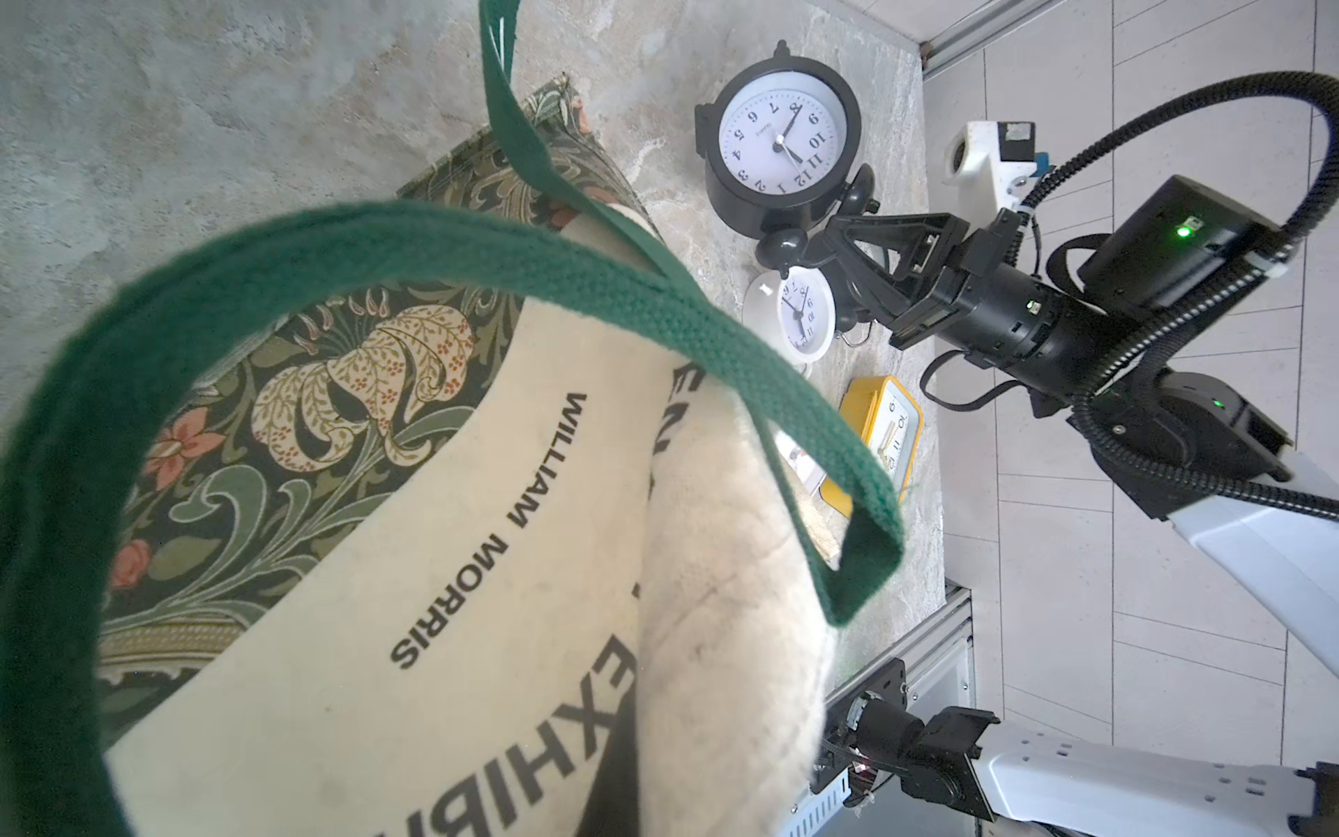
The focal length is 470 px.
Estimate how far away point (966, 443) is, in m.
0.676
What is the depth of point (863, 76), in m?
0.546
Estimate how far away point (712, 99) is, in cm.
40.9
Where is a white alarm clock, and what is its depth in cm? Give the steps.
Pixel: (788, 315)
Opposite edges: (757, 277), (831, 339)
Size in pixels = √((831 - 757)² + (339 - 277)²) = 97 px
Physical size ≈ 9.3 cm
Distance = focal length × physical size / size in pixels = 470 × 9.3 / 97 = 45.1 cm
